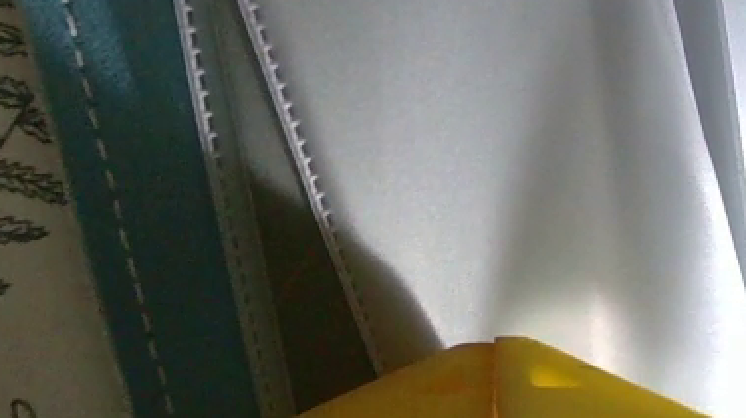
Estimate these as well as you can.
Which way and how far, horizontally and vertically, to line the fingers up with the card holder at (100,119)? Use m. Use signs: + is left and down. (+0.039, -0.037)
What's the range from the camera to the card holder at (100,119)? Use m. 0.075
